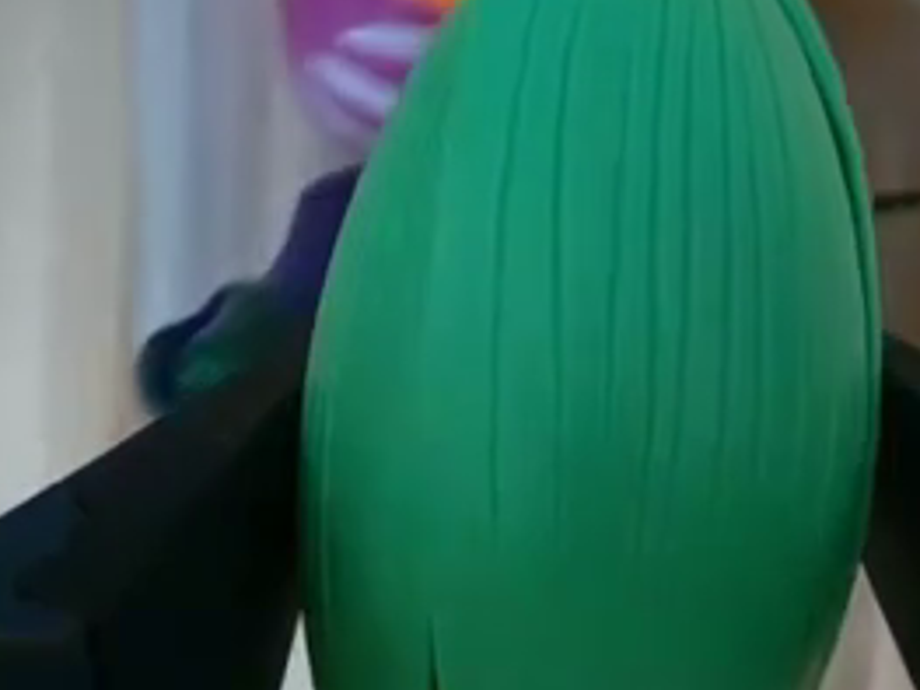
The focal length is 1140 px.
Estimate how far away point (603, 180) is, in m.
0.077
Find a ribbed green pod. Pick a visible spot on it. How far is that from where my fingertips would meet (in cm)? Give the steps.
Where the fingertips would meet: at (571, 385), depth ~ 11.0 cm
Ribbed green pod: at (589, 373), depth ~ 7.4 cm
Ahead = object depth - fingertip depth = 7.4 - 11.0 = -3.6 cm
Right of the fingertips ~ -0.2 cm
Down from the fingertips ~ -0.7 cm
Straight-line distance = sqrt(ahead**2 + right**2 + down**2) = sqrt((-3.6)**2 + (-0.2)**2 + (-0.7)**2) = 3.7 cm
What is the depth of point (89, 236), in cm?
23.0
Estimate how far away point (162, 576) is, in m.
0.066
